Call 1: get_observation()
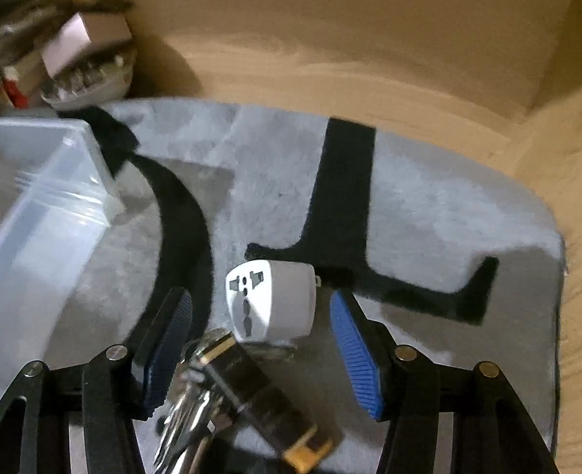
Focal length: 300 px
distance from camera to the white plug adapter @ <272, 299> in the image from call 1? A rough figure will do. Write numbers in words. twelve centimetres
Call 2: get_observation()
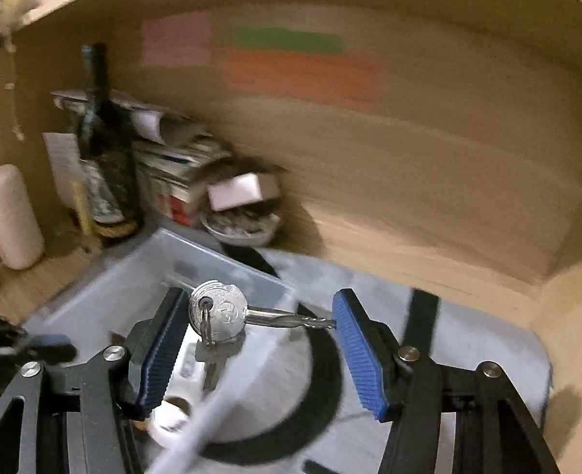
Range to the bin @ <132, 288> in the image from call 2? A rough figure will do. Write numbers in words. twenty-eight centimetres
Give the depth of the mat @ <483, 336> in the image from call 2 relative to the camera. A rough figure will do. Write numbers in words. thirty centimetres
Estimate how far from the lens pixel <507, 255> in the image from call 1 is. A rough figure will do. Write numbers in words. nineteen centimetres
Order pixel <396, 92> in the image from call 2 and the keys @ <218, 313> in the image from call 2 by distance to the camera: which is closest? the keys @ <218, 313> in the image from call 2
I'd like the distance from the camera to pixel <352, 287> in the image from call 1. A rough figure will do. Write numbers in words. seventeen centimetres
